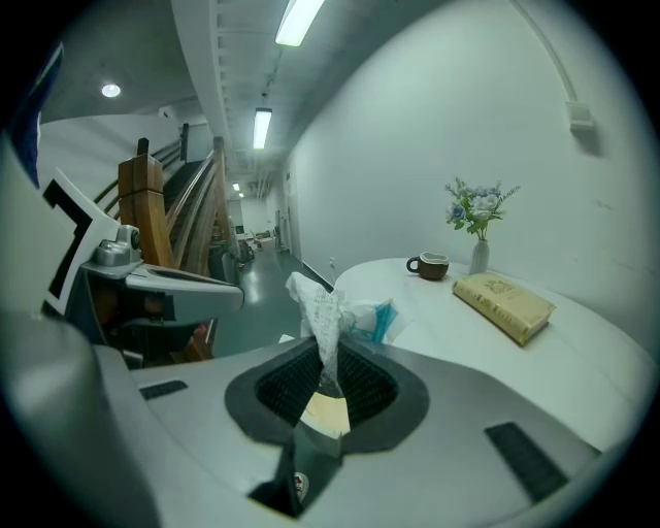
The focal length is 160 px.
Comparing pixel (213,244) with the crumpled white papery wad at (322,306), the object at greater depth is pixel (213,244).
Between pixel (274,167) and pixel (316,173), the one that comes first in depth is pixel (316,173).
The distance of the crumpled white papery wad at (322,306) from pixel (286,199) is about 12 ft.
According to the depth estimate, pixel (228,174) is 11 ft from the camera.
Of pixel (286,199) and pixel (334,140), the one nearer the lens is pixel (334,140).
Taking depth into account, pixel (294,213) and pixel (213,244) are 5 ft apart.
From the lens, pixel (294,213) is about 9 ft away.
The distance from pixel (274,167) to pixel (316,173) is 8 ft.
